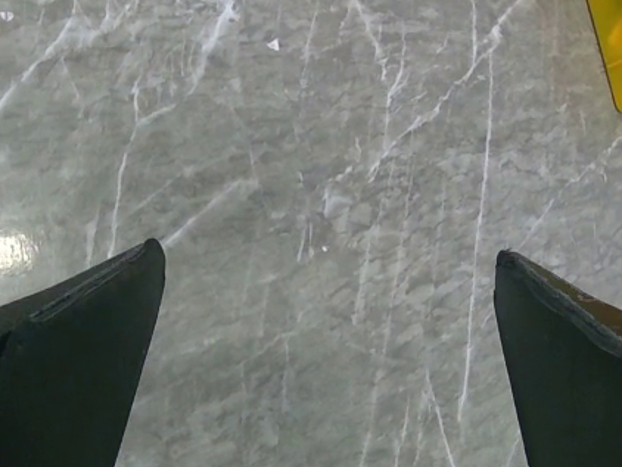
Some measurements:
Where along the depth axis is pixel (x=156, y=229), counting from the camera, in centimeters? About 38.1 cm
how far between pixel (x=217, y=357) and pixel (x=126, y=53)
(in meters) About 0.211 m
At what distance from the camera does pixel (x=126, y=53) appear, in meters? About 0.388 m
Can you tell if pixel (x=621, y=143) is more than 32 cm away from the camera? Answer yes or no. Yes
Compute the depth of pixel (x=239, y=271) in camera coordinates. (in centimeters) About 40.0 cm
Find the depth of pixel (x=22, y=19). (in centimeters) About 36.4 cm
